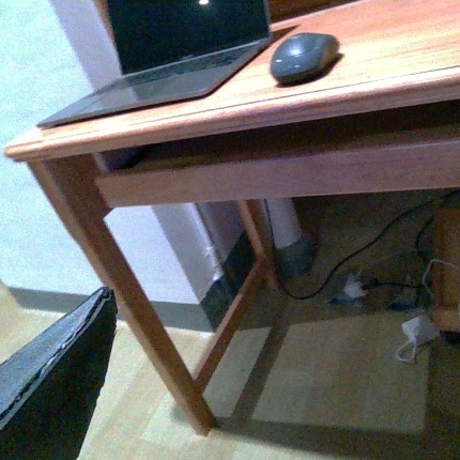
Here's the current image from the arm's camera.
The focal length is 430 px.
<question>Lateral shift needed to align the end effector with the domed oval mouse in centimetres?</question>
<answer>3.9 to the right</answer>
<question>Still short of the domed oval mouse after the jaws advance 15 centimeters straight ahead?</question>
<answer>Yes.</answer>
